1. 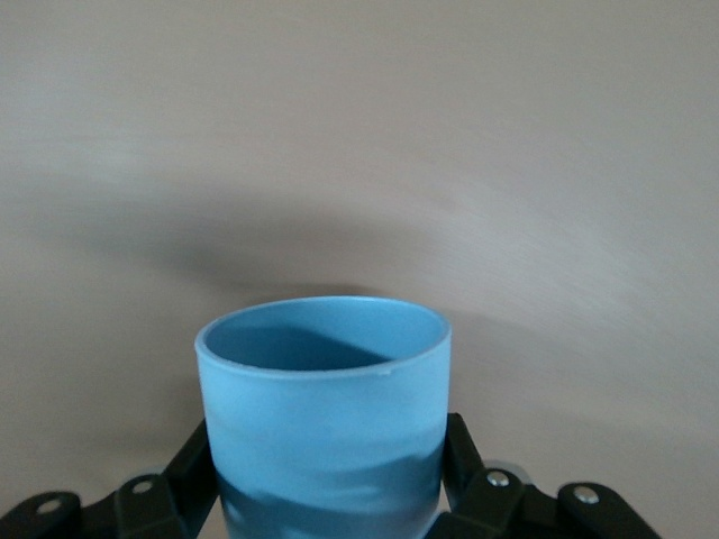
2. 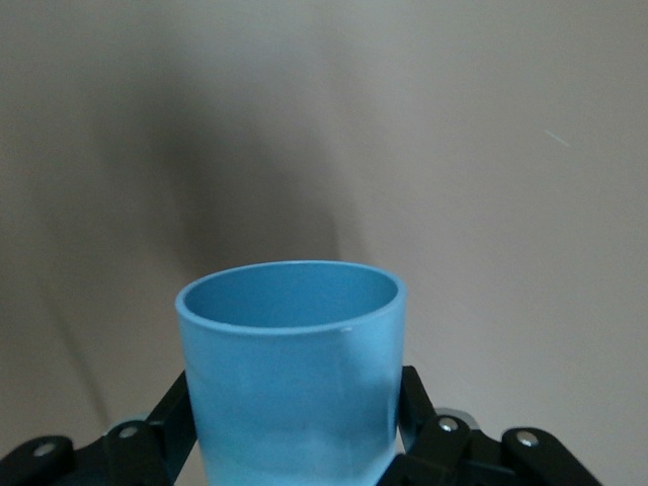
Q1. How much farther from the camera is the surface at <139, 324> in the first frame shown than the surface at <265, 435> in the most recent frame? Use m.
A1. 0.096

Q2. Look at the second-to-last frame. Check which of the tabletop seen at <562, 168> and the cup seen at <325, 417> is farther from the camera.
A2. tabletop

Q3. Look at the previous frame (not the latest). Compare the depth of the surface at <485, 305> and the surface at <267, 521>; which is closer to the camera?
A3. surface at <267, 521>

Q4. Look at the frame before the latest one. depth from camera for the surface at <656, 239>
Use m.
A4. 0.189

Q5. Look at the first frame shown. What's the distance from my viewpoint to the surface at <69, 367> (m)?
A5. 0.207

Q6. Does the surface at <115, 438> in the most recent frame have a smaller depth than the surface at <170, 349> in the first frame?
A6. yes

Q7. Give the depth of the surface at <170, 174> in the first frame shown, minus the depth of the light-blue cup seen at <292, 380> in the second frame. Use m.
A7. 0.096

